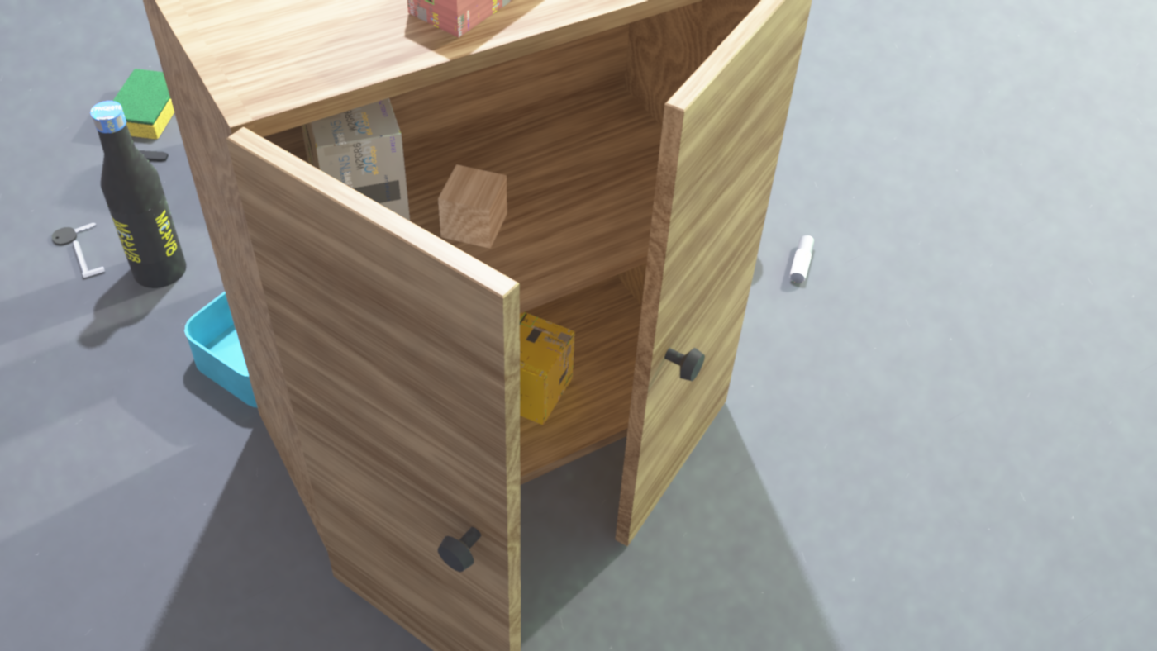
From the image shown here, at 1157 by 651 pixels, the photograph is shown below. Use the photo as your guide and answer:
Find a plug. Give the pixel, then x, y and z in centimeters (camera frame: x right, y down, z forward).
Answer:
(154, 155), at (-53.6, -21.5, 147.0)

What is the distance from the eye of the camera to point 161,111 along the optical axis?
149.7 centimetres

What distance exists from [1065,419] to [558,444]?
54.9 centimetres

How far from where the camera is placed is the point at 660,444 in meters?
1.063

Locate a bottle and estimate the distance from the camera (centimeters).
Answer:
[137,203], 123.4 centimeters

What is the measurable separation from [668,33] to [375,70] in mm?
386

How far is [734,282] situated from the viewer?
1.044 metres

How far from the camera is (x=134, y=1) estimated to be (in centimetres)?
170.1

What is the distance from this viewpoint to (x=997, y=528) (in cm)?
115.7

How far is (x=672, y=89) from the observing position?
3.547ft

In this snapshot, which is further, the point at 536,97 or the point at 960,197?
the point at 960,197

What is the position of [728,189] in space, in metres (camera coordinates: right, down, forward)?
(0.116, -0.105, 0.895)

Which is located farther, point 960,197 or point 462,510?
point 960,197

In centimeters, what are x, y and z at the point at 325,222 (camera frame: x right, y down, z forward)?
(-14.9, -6.1, 68.5)

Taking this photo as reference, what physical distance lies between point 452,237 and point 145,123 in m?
0.669

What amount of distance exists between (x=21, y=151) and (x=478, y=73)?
0.747 m

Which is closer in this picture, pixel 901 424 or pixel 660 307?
pixel 660 307

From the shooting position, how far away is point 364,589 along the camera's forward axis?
1.059 m

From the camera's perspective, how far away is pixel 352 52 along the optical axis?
75.6 centimetres
